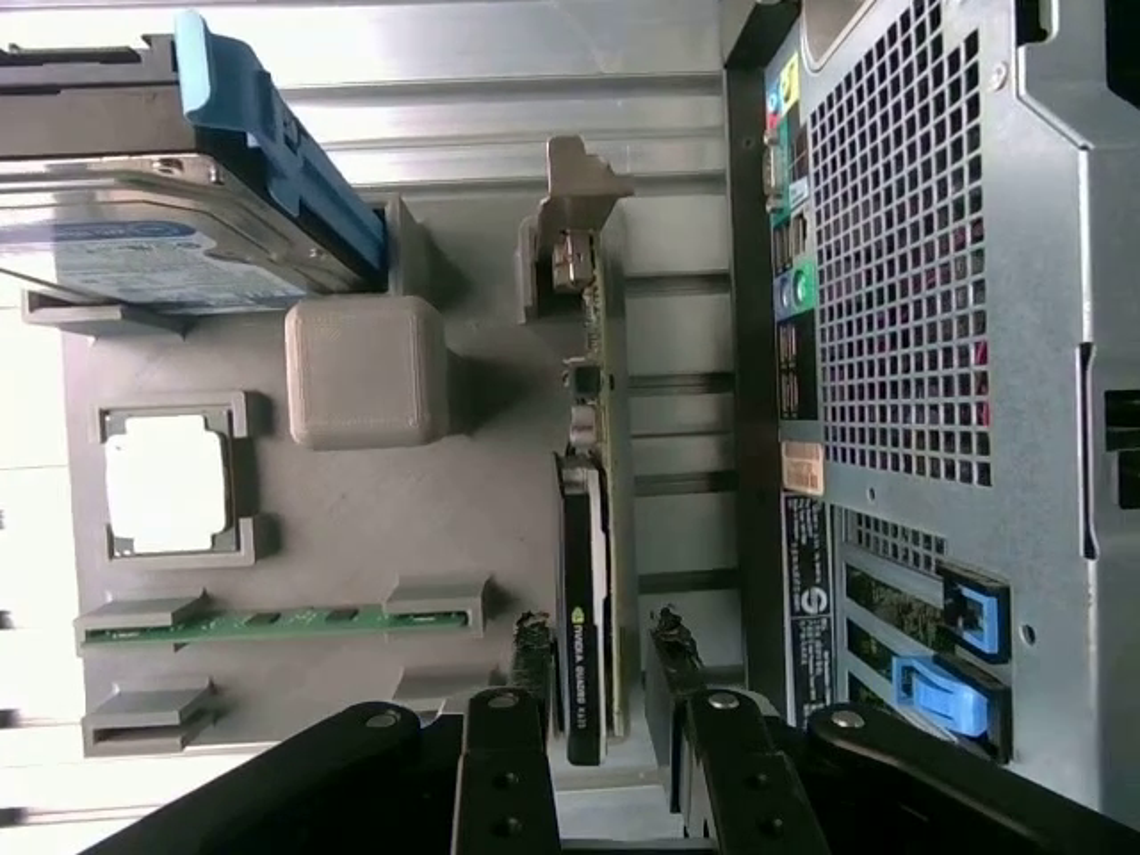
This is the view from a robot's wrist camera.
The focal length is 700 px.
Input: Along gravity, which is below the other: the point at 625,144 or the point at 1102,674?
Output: The point at 625,144.
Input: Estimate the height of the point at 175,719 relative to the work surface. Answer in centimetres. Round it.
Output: 3 centimeters.
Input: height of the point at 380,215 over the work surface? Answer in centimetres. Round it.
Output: 4 centimeters.
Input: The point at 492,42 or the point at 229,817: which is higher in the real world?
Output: The point at 229,817.
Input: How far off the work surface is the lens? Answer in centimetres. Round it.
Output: 28 centimeters.
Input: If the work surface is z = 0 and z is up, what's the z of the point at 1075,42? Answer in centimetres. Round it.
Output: 15 centimeters.
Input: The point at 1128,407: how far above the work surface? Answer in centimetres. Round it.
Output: 17 centimeters.
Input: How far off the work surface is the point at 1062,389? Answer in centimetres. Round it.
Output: 16 centimeters.
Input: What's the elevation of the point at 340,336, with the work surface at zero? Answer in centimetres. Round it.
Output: 15 centimeters.
